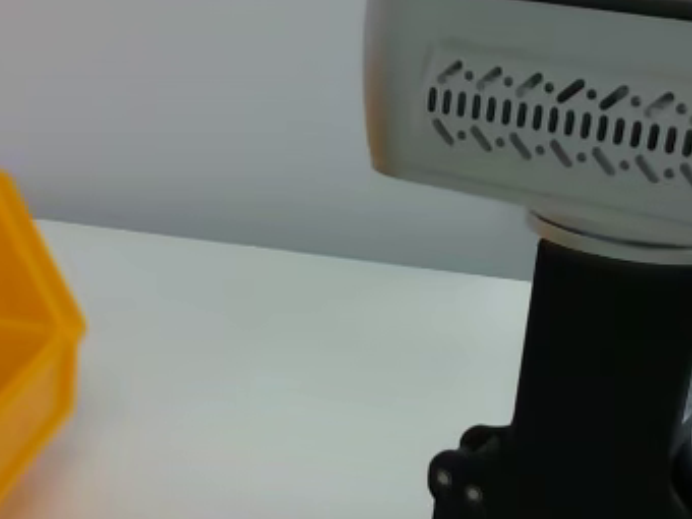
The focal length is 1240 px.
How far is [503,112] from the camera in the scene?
26.2 cm

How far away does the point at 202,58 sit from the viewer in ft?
2.70

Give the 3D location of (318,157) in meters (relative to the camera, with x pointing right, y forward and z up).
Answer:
(-0.019, 0.840, 0.068)

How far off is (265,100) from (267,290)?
0.15 meters

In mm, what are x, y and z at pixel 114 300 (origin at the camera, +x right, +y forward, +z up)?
(-131, 695, -23)

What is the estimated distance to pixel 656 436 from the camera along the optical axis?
300mm

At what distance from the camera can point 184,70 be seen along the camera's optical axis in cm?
82.6

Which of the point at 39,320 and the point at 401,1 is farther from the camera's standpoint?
the point at 39,320

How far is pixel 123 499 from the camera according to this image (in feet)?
1.60

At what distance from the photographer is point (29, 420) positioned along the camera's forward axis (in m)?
0.46

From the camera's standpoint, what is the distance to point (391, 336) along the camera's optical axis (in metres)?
0.69

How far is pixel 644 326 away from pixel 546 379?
0.093 feet

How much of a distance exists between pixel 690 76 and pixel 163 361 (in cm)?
41.7

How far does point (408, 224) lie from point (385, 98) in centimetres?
58.0

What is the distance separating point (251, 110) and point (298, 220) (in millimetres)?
82

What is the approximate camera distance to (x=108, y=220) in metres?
0.86

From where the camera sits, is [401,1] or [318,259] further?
[318,259]

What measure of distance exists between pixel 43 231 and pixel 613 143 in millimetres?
602

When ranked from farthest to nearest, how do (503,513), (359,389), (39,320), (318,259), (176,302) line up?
(318,259)
(176,302)
(359,389)
(39,320)
(503,513)

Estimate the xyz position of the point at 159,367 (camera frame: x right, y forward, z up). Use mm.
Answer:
(-93, 615, -54)

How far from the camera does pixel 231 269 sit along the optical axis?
0.77m

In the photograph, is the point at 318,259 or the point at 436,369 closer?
the point at 436,369

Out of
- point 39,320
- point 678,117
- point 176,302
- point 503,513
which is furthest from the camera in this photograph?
point 176,302
